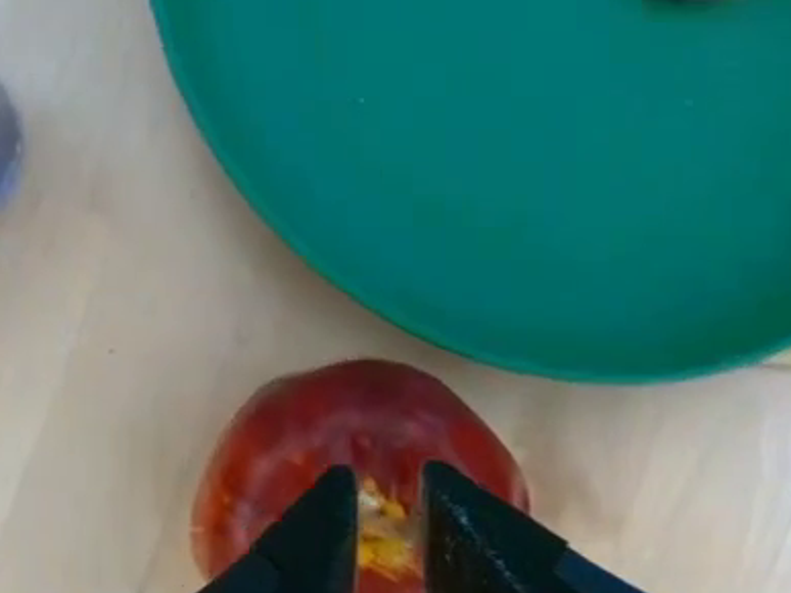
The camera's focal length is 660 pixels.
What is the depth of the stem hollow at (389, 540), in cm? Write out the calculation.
True span ≈ 1.7 cm
Edge pixels: (389, 497), (389, 579)
Apparent span = 579 − 497 = 82 px
Distance from the camera = focal length × true span / apparent span = 660 × 1.7 / 82 = 13.7 cm
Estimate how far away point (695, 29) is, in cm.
22.4
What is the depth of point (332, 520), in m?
0.083
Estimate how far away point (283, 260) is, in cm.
22.3
